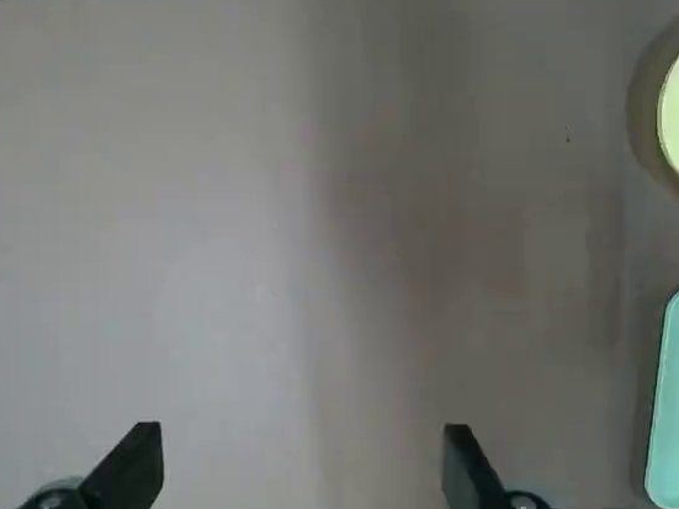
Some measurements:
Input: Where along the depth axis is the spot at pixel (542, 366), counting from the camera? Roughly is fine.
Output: Approximately 517 mm
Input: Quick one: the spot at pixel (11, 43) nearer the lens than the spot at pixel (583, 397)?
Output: Yes
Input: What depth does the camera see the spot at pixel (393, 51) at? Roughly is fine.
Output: Approximately 467 mm
